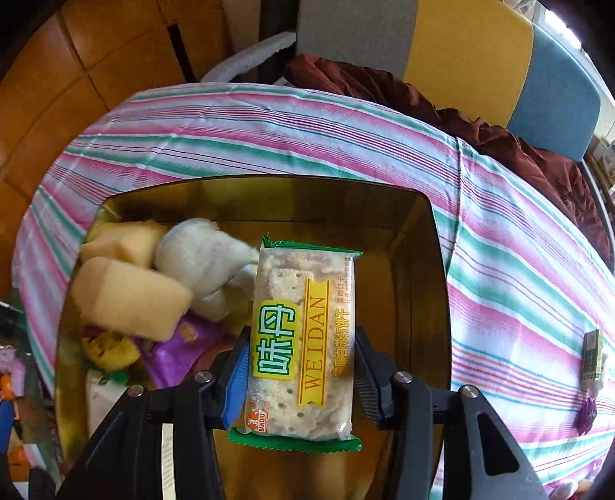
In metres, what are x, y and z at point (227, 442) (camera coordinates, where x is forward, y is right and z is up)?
(0.129, -0.054, -0.123)

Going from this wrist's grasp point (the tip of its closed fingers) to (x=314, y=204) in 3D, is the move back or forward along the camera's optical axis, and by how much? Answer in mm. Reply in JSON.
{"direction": "forward", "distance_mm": 42}

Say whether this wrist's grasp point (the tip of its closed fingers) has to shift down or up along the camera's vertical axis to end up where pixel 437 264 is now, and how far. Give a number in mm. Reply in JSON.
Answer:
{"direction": "up", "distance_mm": 39}

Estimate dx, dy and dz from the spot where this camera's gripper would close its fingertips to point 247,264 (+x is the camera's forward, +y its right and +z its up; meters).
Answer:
(0.013, -0.035, 0.039)

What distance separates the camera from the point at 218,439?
0.425 ft

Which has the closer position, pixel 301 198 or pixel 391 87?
pixel 301 198

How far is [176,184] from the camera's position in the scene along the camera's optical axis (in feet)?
0.52

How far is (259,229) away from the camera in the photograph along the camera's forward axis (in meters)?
0.19

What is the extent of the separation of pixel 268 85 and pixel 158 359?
38.5 centimetres

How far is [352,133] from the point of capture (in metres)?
0.23

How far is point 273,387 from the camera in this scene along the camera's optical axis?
0.08 metres

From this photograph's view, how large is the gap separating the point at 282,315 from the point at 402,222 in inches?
5.02

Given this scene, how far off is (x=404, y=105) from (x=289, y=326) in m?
0.38

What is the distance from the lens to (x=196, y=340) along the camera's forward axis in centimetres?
14.0

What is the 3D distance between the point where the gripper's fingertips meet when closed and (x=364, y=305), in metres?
0.06

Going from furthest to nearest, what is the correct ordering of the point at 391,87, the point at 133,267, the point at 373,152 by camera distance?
the point at 391,87
the point at 373,152
the point at 133,267

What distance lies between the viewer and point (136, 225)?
15.3 cm

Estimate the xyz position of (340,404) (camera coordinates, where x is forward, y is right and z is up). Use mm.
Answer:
(78, 14, -50)

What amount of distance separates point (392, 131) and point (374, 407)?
0.28 metres

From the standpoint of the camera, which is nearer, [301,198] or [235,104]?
[301,198]

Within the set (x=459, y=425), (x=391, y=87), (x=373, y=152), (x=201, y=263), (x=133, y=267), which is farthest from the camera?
(x=391, y=87)

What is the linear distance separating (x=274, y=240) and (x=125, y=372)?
158 mm

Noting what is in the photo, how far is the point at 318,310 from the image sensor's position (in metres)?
0.09

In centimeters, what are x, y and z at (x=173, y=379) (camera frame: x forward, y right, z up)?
(12.6, -8.4, -7.2)

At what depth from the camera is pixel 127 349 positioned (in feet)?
0.37

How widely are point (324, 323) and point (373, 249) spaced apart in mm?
104

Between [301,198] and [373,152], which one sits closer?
[301,198]
